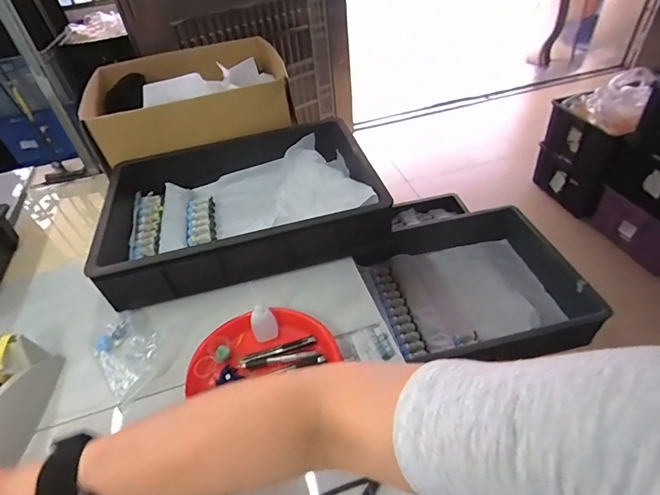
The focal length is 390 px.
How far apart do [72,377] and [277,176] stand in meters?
0.588

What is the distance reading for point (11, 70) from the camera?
1.546 m

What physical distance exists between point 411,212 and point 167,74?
96.9cm

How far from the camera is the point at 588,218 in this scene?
1.930 metres

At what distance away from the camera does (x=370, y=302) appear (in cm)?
73.9

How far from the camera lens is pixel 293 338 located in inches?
27.24

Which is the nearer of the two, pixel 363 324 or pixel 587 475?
pixel 587 475

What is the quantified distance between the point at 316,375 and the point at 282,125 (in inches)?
35.22

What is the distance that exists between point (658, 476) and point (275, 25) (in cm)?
231.6

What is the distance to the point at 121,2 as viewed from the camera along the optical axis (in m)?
1.599

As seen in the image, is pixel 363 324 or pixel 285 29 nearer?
pixel 363 324

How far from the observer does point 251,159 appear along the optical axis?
3.493 ft

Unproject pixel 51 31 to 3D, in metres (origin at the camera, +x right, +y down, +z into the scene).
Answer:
(-1.284, -0.997, 1.804)

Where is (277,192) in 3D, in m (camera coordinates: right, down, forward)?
(-0.127, -0.132, 0.939)

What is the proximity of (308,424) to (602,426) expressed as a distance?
158 millimetres

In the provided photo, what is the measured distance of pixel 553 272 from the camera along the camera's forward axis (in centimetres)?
98.1

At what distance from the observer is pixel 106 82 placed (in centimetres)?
110.9

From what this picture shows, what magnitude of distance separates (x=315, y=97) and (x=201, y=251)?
1.895 m

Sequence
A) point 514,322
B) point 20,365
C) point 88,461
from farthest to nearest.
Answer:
1. point 514,322
2. point 20,365
3. point 88,461

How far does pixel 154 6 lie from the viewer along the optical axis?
1643 mm

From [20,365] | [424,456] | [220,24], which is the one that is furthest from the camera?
[220,24]

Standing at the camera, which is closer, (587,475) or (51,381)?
(587,475)

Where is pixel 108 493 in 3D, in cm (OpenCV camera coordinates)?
(-13.2, 14.6, 23.2)
